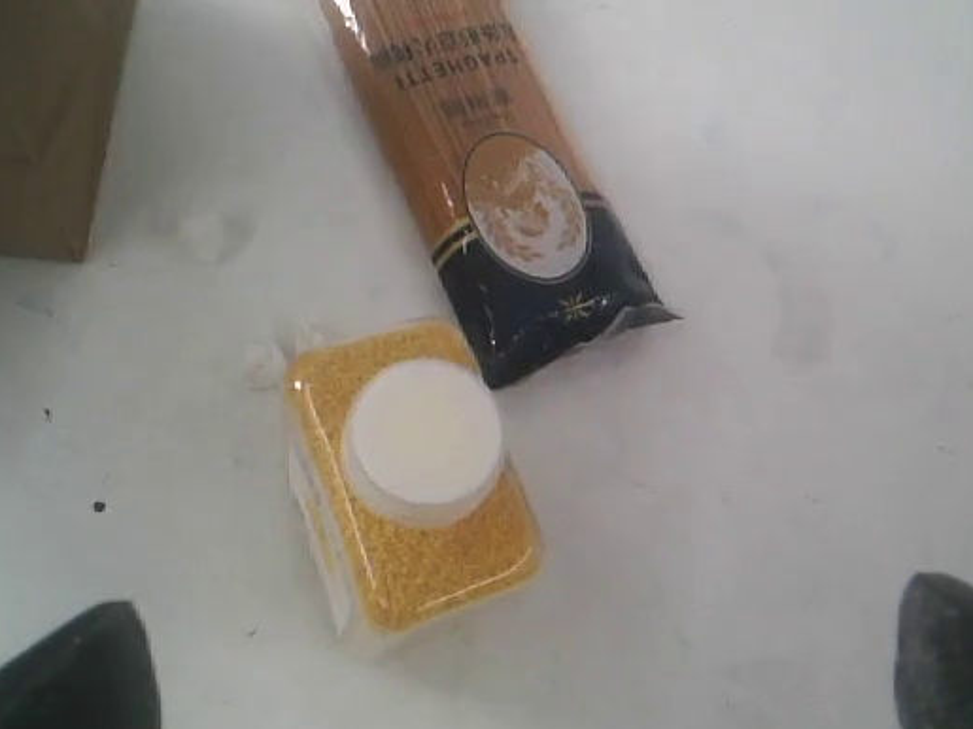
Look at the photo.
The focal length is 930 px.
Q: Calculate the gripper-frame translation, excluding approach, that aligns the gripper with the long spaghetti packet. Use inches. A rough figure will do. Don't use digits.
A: left: one inch, up: one inch
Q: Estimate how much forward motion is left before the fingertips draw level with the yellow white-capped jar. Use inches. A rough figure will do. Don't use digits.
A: four inches
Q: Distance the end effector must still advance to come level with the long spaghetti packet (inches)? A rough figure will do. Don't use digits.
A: twelve inches
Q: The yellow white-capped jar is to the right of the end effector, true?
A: no
